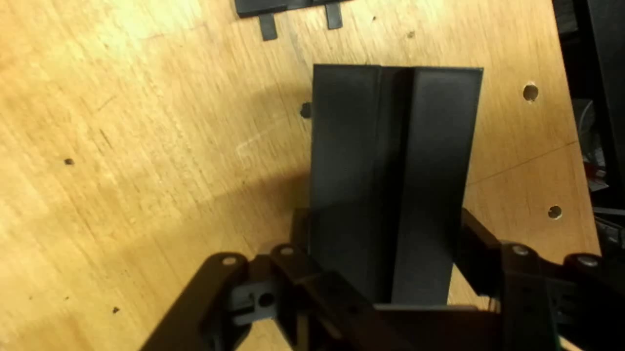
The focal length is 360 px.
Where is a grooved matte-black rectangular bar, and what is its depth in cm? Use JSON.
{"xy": [446, 89], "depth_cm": 13.2}
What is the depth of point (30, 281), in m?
0.21
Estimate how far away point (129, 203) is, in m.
0.20
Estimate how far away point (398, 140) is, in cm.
14.5
